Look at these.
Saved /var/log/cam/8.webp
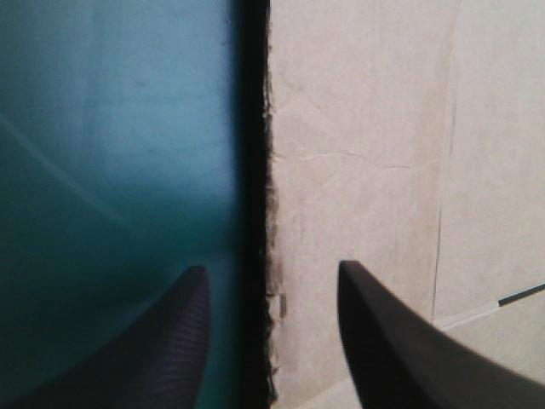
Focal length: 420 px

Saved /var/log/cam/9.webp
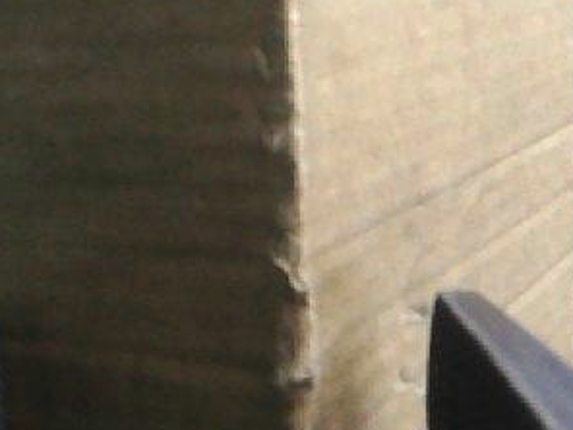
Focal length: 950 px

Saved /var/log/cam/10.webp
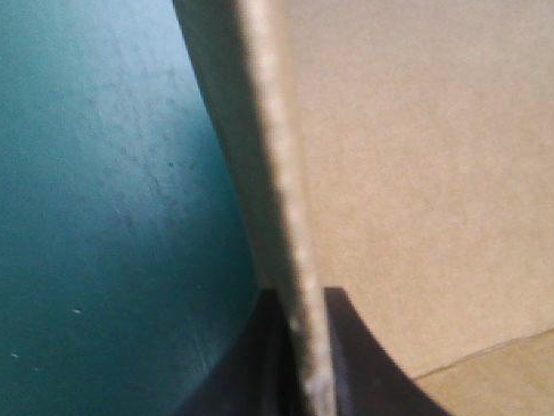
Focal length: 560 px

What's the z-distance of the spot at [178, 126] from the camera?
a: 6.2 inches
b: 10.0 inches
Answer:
b
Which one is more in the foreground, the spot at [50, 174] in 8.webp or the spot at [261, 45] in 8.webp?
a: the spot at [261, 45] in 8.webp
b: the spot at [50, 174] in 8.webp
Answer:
b
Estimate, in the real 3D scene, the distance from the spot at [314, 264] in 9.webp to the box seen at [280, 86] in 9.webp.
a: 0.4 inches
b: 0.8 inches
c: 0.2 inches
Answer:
b
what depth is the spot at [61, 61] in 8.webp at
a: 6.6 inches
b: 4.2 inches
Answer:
b
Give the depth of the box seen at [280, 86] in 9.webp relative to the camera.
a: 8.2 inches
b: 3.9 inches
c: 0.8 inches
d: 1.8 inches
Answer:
b
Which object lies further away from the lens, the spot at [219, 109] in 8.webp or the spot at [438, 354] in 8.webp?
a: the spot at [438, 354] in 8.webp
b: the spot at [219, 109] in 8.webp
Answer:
b
